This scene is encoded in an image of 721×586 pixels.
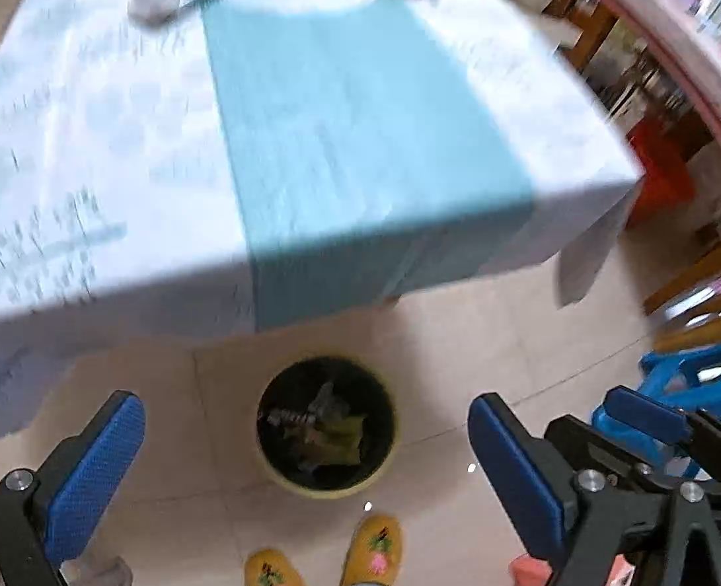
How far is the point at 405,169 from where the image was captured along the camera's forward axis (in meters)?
0.28

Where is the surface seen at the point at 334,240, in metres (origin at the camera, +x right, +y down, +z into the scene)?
(-0.016, -0.033, 0.252)

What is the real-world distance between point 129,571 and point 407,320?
2.823 feet

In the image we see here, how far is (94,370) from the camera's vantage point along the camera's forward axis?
2.492ft

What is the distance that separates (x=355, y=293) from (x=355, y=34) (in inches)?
9.67

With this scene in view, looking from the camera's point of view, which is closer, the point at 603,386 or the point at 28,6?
the point at 28,6

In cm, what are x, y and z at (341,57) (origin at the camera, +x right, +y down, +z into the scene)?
(-1.1, -20.7, 31.6)

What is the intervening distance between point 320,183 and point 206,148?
8.3 cm

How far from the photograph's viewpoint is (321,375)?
722mm

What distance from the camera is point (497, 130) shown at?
0.32 meters

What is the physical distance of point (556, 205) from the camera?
1.054 ft

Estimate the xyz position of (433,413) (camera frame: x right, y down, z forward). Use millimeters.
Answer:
(167, 269, 881)

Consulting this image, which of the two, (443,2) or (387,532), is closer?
(443,2)

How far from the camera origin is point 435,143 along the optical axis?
0.976 feet

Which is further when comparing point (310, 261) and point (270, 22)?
point (270, 22)

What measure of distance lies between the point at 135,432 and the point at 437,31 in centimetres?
44.1

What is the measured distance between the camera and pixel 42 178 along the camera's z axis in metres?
0.22

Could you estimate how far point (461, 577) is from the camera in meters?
0.76

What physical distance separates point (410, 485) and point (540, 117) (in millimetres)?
753

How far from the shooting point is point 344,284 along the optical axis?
0.30 metres

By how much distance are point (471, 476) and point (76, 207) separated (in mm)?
908

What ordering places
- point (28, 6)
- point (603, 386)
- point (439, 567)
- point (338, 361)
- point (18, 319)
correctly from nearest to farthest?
point (18, 319), point (28, 6), point (338, 361), point (439, 567), point (603, 386)

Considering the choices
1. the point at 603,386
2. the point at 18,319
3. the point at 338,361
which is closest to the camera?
the point at 18,319
